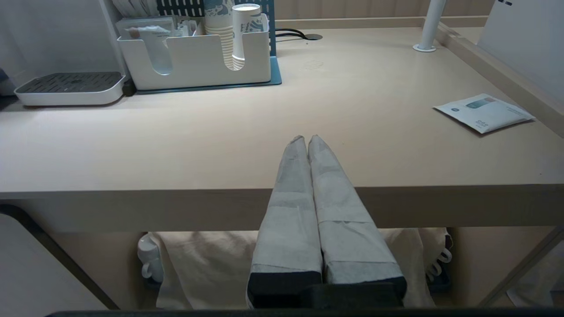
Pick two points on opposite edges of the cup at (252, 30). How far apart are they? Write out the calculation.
True size ≈ 5.9 cm
Opposite edges: (233, 31), (265, 30)
Size in pixels = sqrt((265 - 233)^2 + (31 - 30)^2) = 32 px
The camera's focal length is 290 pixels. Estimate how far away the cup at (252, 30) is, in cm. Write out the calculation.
Distance = focal length * true size / size in pixels = 290 * 5.9 / 32 = 53.5 cm
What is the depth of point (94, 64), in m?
0.587
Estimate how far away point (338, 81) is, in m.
0.598
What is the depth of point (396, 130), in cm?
45.7
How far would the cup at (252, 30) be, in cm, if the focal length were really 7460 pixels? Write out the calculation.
Distance = focal length * true size / size in pixels = 7460 * 5.9 / 32 = 1375.4 cm
